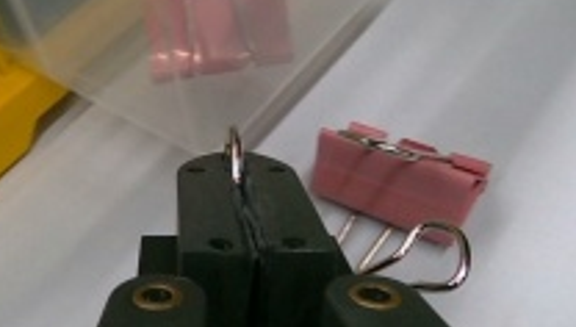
what is distance of the spot at (x=524, y=272) to the camera
In metres, please.
=> 0.156 m
What's the z-distance of the spot at (x=62, y=206) from the camera in metres?
=> 0.183 m
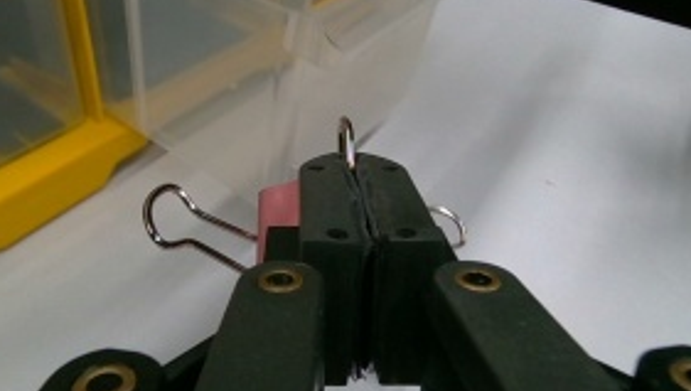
what is distance of the spot at (x=463, y=65) to the camera
In metres, please.
=> 0.358 m
What's the z-distance of the spot at (x=382, y=124) from the camera in metres?
=> 0.290 m
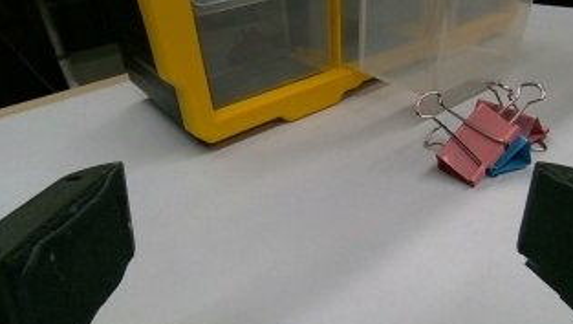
what is distance of the spot at (x=88, y=129) to the camera
In metres, please.
=> 0.319 m
What's the z-distance of the spot at (x=489, y=286) from the camera in metres?
=> 0.157 m
